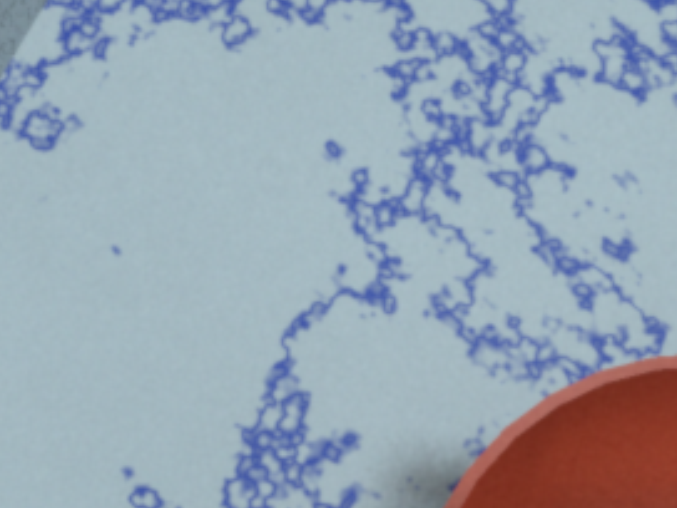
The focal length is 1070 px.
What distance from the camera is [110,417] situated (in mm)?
269

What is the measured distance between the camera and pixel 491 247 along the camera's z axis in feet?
1.017

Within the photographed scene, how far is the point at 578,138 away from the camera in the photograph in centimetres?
32.9

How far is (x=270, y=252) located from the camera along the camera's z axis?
295mm

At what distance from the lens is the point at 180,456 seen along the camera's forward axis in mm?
270

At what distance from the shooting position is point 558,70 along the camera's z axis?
33.6 centimetres
